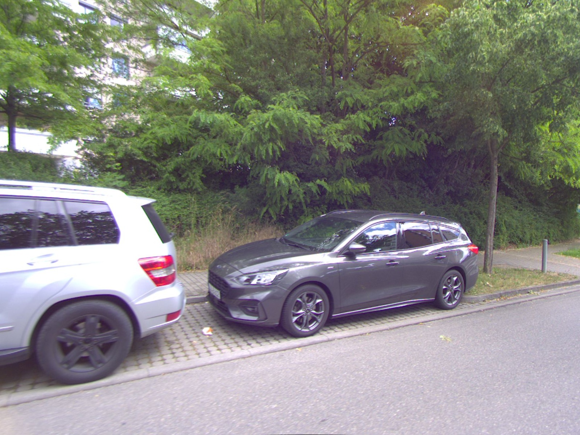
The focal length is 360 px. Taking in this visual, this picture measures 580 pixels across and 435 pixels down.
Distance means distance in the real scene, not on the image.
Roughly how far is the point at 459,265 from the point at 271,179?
4.06 metres

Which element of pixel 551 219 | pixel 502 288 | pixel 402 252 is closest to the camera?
pixel 402 252

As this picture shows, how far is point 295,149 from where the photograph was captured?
10552mm

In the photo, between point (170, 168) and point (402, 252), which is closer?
point (402, 252)

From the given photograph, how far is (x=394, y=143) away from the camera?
843 centimetres

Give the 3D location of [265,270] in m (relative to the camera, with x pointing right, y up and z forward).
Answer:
(-0.28, -0.60, 4.18)

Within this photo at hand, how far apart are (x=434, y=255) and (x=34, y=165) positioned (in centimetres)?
844

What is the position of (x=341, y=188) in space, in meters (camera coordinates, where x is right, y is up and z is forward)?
(1.40, 0.75, 9.56)

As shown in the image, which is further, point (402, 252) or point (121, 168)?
point (121, 168)

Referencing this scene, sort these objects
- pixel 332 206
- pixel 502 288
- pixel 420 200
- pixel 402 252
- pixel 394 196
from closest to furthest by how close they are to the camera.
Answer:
pixel 402 252, pixel 502 288, pixel 332 206, pixel 394 196, pixel 420 200

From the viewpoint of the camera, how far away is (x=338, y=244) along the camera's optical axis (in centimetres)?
461

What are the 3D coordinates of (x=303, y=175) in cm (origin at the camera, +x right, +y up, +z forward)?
(39, 107, 952)

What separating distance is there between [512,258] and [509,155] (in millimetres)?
2944

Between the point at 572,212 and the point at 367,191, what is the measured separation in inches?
666

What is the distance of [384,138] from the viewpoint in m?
9.43

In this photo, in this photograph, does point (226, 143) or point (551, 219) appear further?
point (551, 219)

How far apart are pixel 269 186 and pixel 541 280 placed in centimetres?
632

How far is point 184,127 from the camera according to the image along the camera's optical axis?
30.9 feet

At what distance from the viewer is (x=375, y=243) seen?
6639 mm

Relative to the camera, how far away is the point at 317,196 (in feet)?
33.2

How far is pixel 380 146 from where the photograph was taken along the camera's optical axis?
9.65m

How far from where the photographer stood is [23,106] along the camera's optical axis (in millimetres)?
9035

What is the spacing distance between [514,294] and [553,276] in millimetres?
2207
